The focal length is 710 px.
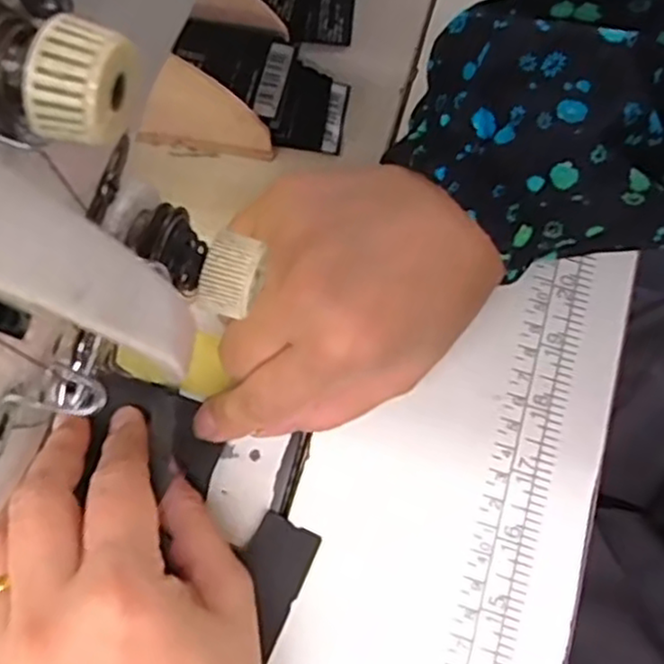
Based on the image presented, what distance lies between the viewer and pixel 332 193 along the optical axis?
0.243 metres

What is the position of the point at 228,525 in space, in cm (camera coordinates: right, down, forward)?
(-3.9, 7.2, 28.0)

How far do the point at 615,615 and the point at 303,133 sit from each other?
0.277 meters

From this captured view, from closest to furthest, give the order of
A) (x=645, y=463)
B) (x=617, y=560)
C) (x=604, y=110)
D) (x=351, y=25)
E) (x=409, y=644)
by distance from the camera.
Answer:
1. (x=604, y=110)
2. (x=409, y=644)
3. (x=351, y=25)
4. (x=617, y=560)
5. (x=645, y=463)

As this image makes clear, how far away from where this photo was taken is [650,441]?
44.6cm

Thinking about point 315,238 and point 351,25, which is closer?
point 315,238

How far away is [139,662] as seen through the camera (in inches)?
8.42

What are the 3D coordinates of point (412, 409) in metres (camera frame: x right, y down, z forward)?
(0.032, 0.030, 0.288)

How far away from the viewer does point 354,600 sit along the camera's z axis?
0.915ft

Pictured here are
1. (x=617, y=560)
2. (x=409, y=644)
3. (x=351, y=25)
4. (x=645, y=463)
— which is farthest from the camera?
(x=645, y=463)

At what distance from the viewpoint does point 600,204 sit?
0.804ft

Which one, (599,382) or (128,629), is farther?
(599,382)

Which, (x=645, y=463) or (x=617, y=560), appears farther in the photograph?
(x=645, y=463)

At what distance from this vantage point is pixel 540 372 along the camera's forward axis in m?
0.291

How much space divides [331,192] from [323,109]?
8.2cm

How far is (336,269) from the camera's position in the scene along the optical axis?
226 mm

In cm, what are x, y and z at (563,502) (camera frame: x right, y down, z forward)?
(8.9, 6.4, 28.3)

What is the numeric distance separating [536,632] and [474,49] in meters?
0.214

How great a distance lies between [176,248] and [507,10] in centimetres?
17.3

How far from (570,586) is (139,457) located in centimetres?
16.6

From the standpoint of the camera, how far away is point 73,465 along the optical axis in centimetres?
25.8

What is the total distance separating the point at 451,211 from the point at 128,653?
0.166 m

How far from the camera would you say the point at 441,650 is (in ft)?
0.903
